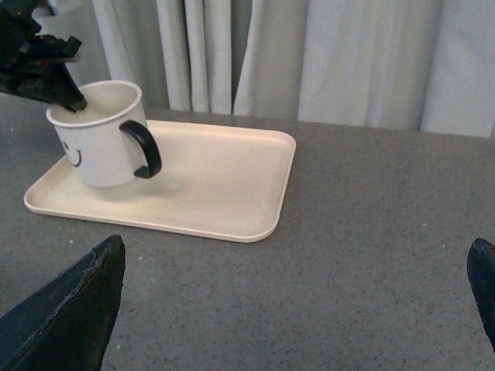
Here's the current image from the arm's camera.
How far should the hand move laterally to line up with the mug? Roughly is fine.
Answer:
7 in to the left to line up with the mug.
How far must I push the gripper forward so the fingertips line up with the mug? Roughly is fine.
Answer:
Still 12 in.
